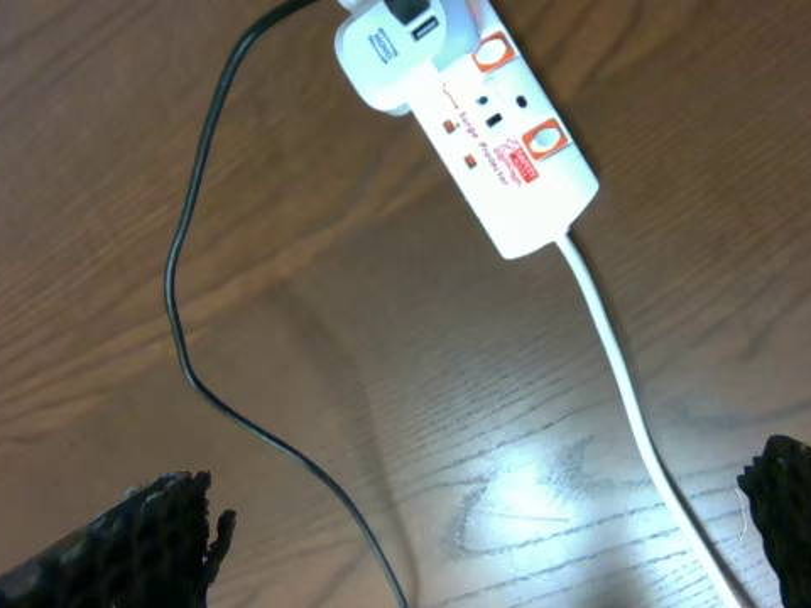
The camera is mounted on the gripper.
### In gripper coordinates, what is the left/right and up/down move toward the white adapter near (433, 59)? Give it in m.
left: 0.014; up: 0.068

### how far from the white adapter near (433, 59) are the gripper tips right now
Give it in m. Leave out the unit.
0.225

